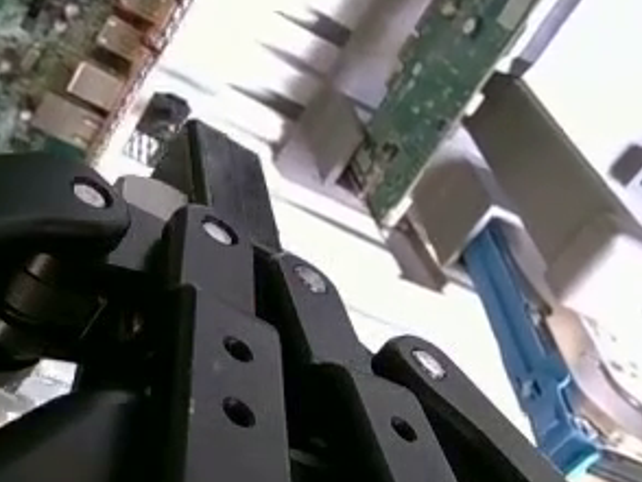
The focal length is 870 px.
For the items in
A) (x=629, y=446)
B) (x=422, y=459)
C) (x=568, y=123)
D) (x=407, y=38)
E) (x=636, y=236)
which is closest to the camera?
(x=422, y=459)

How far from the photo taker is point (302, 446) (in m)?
0.100

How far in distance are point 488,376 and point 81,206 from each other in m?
0.416

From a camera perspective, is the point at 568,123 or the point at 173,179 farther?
the point at 568,123

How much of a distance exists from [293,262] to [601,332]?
0.857 ft

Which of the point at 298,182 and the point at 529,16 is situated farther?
the point at 298,182

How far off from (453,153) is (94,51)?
17.2 centimetres

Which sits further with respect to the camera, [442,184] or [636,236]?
[442,184]

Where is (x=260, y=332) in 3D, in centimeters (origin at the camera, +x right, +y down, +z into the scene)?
(-0.7, 1.0, 9.7)

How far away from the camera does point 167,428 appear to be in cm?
7.5

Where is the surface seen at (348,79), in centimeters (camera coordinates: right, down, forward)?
(1.1, -7.0, 37.8)

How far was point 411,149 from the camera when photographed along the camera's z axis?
0.326 meters

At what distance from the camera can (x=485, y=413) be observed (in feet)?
0.381

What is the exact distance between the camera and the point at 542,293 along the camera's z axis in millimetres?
362

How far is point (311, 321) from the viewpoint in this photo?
115 millimetres

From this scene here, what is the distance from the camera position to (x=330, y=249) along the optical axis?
0.437 metres

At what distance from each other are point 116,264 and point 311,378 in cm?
2.8

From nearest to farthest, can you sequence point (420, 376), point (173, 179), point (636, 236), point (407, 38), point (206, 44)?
point (420, 376) < point (173, 179) < point (206, 44) < point (636, 236) < point (407, 38)

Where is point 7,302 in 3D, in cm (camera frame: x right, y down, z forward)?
(-3.8, 0.8, 10.1)

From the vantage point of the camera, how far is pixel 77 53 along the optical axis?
1.091 feet

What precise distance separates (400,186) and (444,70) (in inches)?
1.79

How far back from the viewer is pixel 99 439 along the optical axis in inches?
3.12

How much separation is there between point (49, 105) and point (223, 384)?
0.260 m
